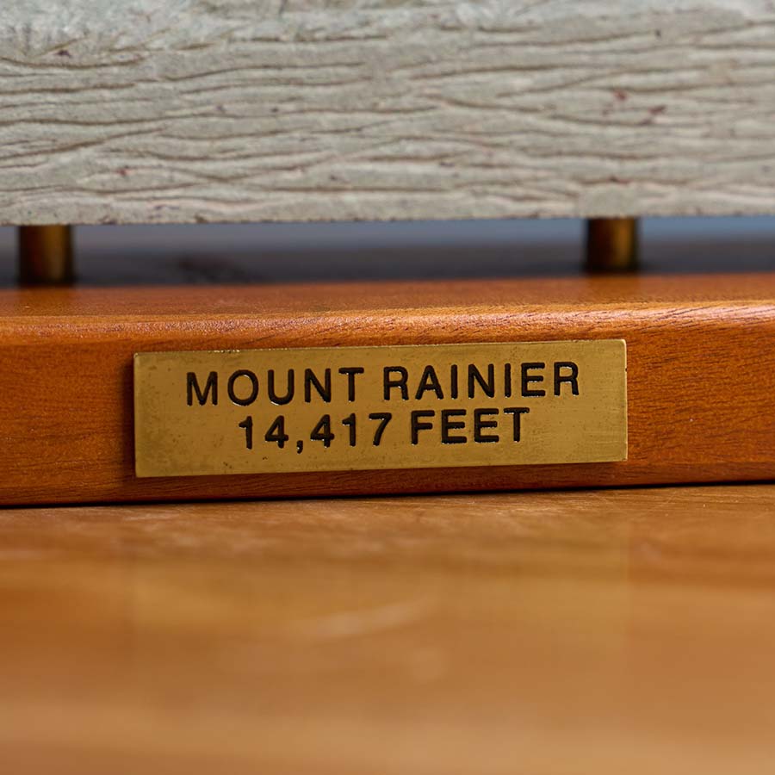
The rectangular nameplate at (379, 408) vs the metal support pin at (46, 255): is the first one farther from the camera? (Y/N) N
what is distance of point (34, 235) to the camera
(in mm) approximately 260 millimetres
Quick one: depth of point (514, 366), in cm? approximately 20.9 centimetres
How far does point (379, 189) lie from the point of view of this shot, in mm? approximately 243 millimetres
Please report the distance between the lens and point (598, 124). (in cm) approximately 24.5 centimetres
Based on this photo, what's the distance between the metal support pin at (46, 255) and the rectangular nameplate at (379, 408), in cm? approximately 7.4 centimetres
